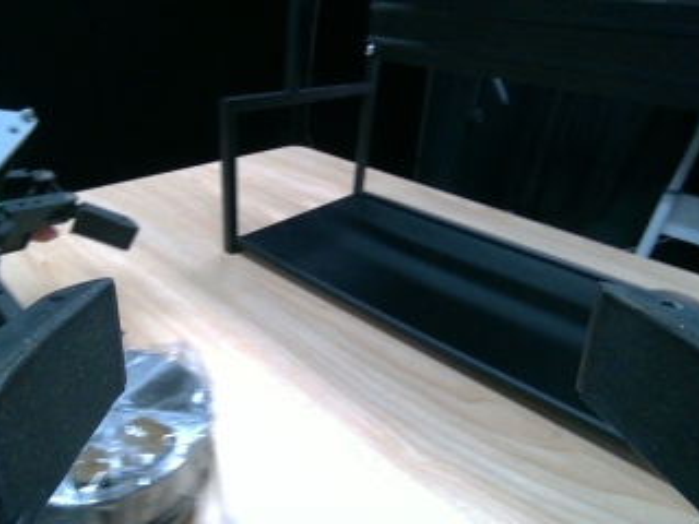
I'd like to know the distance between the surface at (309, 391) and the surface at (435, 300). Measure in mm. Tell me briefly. That's roughly 85 millimetres.
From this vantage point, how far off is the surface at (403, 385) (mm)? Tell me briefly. It's roughly 190 millimetres from the lens.
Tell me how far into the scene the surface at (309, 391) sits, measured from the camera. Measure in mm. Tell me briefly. I'd say 180 millimetres.
